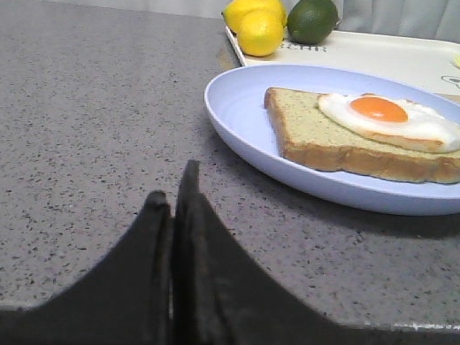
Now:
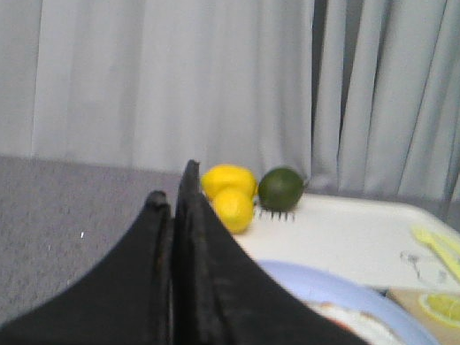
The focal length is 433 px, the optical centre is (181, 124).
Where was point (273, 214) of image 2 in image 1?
[303, 47]
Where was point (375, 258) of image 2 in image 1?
[415, 78]
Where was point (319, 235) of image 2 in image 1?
[354, 62]
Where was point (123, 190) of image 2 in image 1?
[141, 26]
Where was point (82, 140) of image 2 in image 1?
out of view
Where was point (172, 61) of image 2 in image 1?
out of view
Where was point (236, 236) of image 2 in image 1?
[264, 60]
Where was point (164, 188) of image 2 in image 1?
[185, 26]
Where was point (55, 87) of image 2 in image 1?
out of view
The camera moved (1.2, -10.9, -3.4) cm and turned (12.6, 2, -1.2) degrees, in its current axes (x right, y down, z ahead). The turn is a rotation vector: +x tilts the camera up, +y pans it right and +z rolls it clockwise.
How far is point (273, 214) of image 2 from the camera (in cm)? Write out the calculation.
Match in image 1: (303, 47)
Lens distortion: small
Without the rotation = (303, 47) rotated by (-12.6, -2, 1.2) degrees = (286, 146)
Parallax in y = 146 - 214 = -68 px
Pixels from centre = 146 - 124 = 22 px
Depth = (focal length · move down - pixels from centre · move ahead) / parallax = (433 · (-10.9) - 22 · (-3.4)) / (-68) = (-4719.7 - (-74.8)) / (-68) = -4644.9 / (-68) = 68.3 cm
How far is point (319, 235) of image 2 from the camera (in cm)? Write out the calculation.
Match in image 1: (354, 62)
Lens distortion: small
Without the rotation = (354, 62) rotated by (-12.6, -2, 1.2) degrees = (336, 161)
Parallax in y = 161 - 235 = -74 px
Pixels from centre = 161 - 124 = 37 px
Depth = (focal length · move down - pixels from centre · move ahead) / parallax = (433 · (-10.9) - 37 · (-3.4)) / (-74) = (-4719.7 - (-125.8)) / (-74) = -4593.9 / (-74) = 62.1 cm
